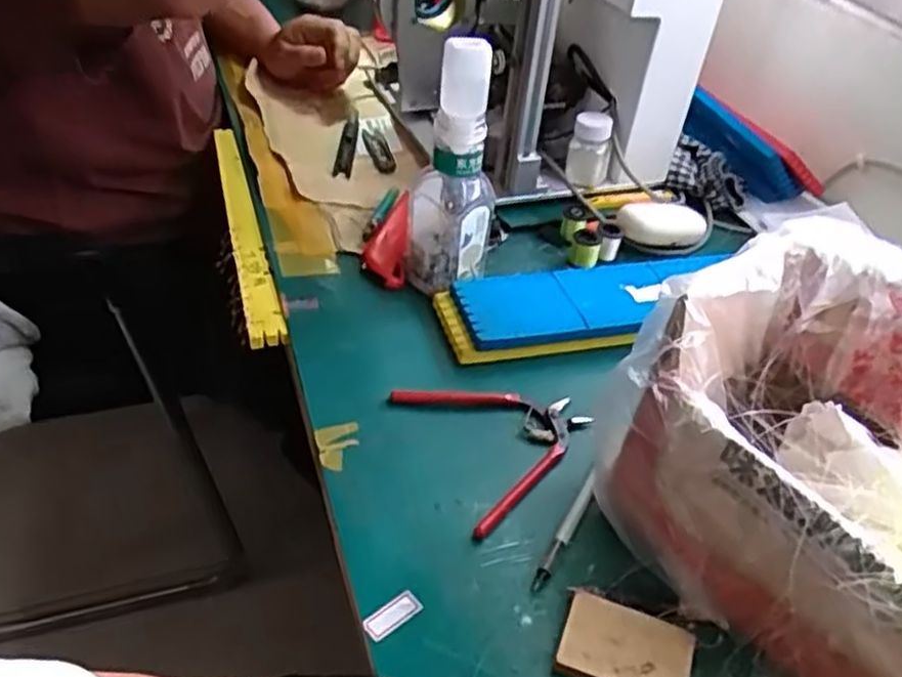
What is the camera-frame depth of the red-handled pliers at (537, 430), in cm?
54.4
